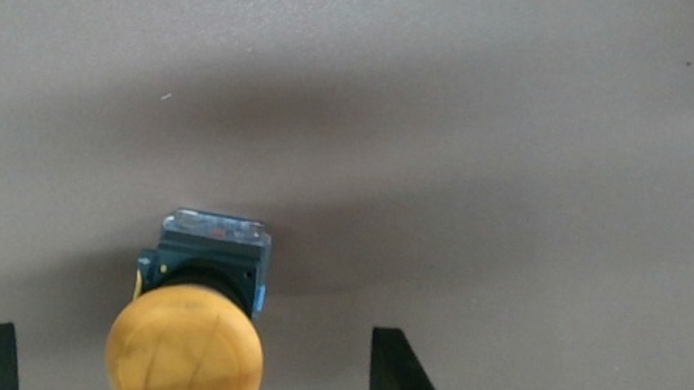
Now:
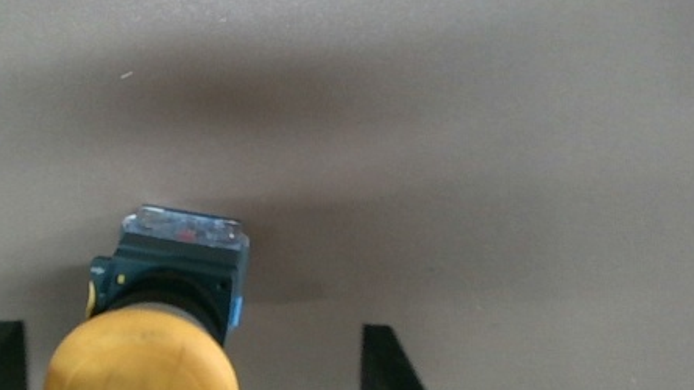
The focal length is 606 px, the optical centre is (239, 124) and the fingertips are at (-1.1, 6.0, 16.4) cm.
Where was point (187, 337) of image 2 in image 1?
[221, 308]
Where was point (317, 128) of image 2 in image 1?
[330, 142]
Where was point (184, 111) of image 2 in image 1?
[216, 128]
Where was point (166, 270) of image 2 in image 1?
[201, 261]
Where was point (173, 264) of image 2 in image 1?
[207, 256]
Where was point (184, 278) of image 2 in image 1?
[216, 267]
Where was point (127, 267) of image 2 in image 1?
[168, 258]
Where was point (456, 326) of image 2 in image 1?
[455, 317]
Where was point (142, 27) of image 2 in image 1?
[179, 56]
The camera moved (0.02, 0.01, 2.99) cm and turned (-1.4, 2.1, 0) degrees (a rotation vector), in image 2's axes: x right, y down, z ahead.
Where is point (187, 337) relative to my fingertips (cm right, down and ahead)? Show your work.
In image 1: (221, 308)
Lens distortion: small
With the camera's turn undone = (221, 308) rotated by (1.4, -2.1, 0) degrees = (199, 292)
Parallax in y = 292 − 337 = -45 px
Pixels from centre = 292 − 124 = 168 px
Depth = (focal length × move down − pixels from centre × move ahead) ÷ parallax = (606 × 0.01 − 168 × 2.99) ÷ (-45) = (6.06 − 502.32) ÷ (-45) = -496.26 ÷ (-45) = 11.0 cm
Right of the camera = (x − centre x) × depth ÷ focal length = (187 − 239) × 11.0 ÷ 606 = -0.9 cm
Down from the camera = (y − centre y) × depth ÷ focal length = (337 − 124) × 11.0 ÷ 606 = 3.9 cm
Offset = (right, down, depth) − fingertips = (-0.9, 3.9, 11.0) − (-1.1, 6.0, 16.4) = (0.2, -2.1, -5.4) cm
Is that point where the fingertips would close? no
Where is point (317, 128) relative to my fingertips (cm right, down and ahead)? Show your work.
In image 1: (330, 142)
Lens distortion: small
With the camera's turn undone = (330, 142) rotated by (1.4, -2.1, 0) degrees = (307, 127)
Parallax in x = 307 − 317 = -10 px
Pixels from centre = 307 − 239 = 68 px
Depth = (focal length × move right − pixels from centre × move ahead) ÷ parallax = (606 × 0.02 − 68 × 2.99) ÷ (-10) = (12.12 − 203.32) ÷ (-10) = -191.2 ÷ (-10) = 19.1 cm
Right of the camera = (x − centre x) × depth ÷ focal length = (317 − 239) × 19.1 ÷ 606 = 2.5 cm
Down from the camera = (y − centre y) × depth ÷ focal length = (128 − 124) × 19.1 ÷ 606 = 0.1 cm
Offset = (right, down, depth) − fingertips = (2.5, 0.1, 19.1) − (-1.1, 6.0, 16.4) = (3.6, -5.9, 2.7) cm
Is that point where the fingertips would close? no
